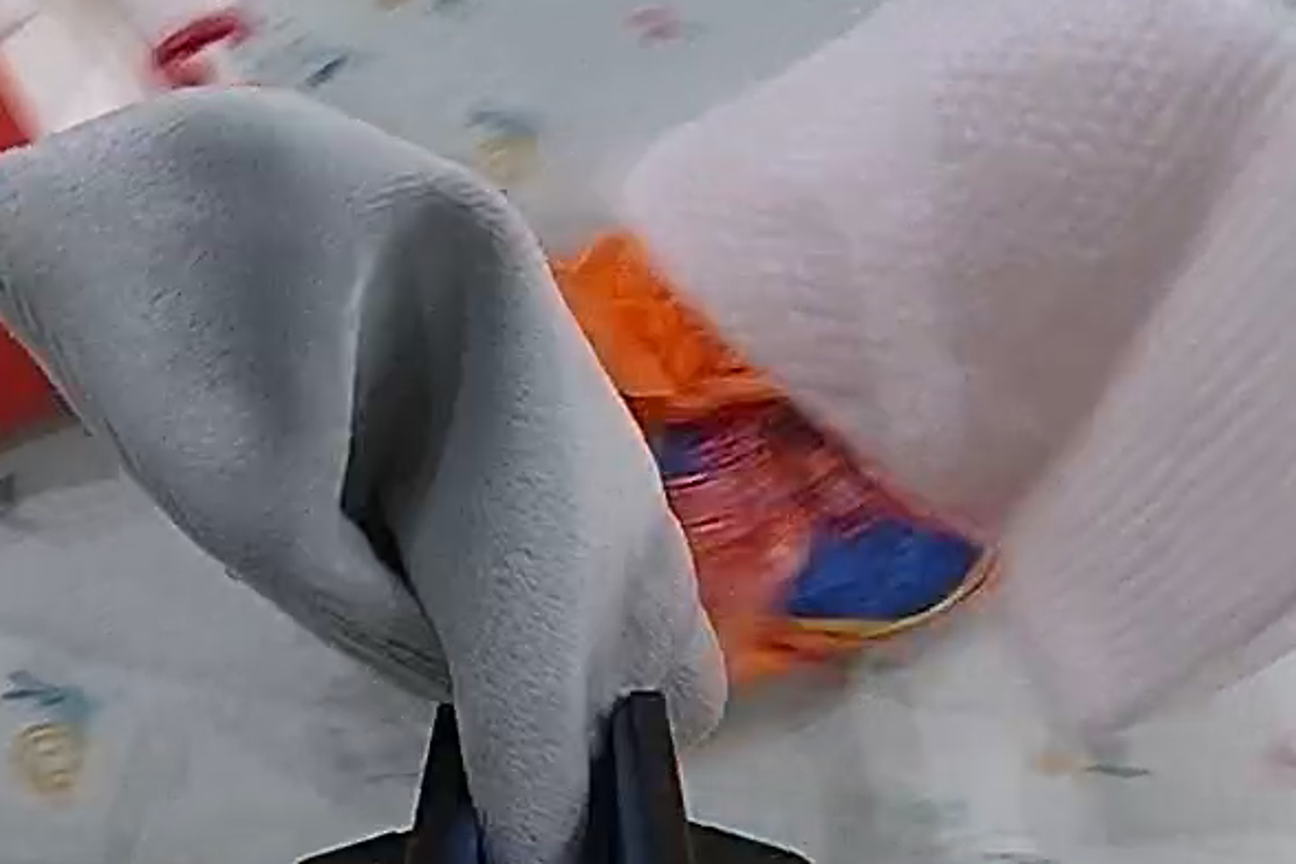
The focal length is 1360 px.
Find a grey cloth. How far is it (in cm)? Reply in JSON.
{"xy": [303, 322], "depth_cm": 10.4}
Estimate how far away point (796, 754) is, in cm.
21.4
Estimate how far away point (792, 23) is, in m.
0.289
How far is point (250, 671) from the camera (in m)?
0.205
